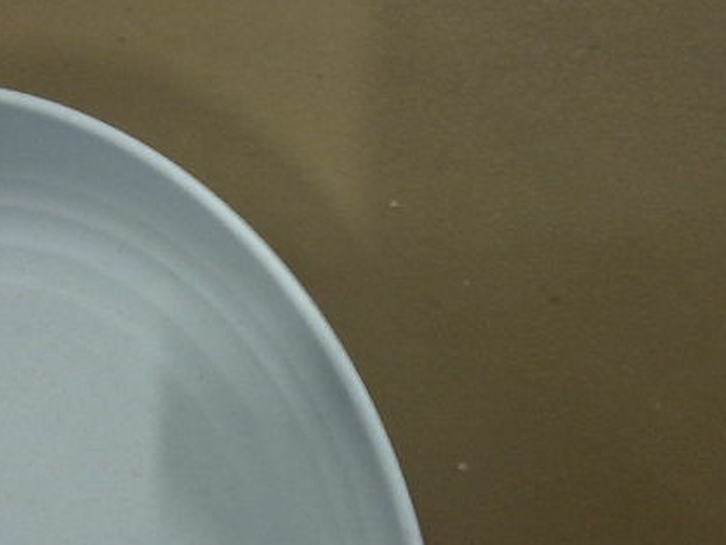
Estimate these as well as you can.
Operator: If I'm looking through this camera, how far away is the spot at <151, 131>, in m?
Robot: Approximately 0.168 m.
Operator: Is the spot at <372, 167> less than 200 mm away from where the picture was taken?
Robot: Yes.
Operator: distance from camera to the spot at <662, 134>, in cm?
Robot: Approximately 15.3 cm.
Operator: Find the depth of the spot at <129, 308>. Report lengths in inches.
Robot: Approximately 6.4 in.
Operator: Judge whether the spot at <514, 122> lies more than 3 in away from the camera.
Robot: Yes.
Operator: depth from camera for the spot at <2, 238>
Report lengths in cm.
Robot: Approximately 16.6 cm.
